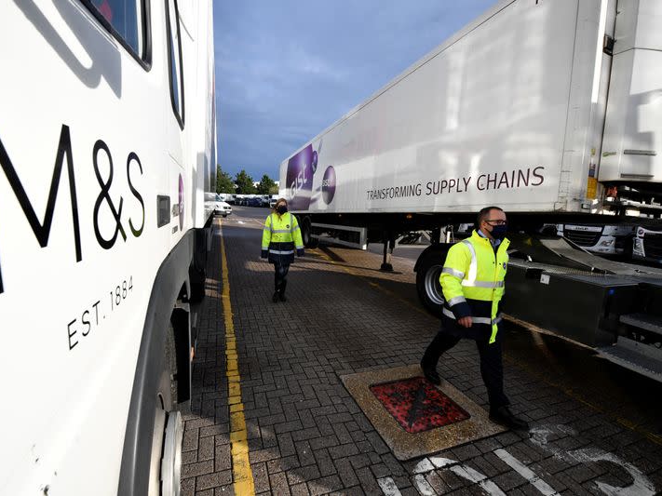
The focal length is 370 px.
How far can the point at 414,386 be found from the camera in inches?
139

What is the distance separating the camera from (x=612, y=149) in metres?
3.42

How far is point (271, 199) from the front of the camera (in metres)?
54.4

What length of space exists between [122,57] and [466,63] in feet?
14.8

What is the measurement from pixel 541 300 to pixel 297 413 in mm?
2745

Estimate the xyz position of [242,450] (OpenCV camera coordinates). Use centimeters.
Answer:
(-62, 143, 257)

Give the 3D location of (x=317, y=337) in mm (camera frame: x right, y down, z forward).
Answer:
(-167, 1114, 4587)

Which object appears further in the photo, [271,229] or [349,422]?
[271,229]

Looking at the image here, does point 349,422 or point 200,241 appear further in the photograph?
point 200,241

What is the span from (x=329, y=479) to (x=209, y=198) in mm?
5040

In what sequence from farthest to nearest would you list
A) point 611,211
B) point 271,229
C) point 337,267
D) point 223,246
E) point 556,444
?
point 223,246
point 337,267
point 271,229
point 611,211
point 556,444

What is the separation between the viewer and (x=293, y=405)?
3.13m

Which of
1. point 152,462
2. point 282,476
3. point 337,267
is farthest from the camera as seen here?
point 337,267

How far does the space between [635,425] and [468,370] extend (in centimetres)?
133

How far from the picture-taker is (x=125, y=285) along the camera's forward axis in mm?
1074

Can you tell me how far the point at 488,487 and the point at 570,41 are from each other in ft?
12.5

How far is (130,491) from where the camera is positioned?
39.2 inches

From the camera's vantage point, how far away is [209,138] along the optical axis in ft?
17.1

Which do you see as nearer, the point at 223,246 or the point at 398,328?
the point at 398,328

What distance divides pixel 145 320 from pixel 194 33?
2434 millimetres

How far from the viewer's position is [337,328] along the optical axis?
4927 millimetres

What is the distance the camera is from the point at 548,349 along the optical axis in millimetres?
4601

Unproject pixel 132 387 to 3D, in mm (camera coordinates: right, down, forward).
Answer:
(-596, 419, 1087)
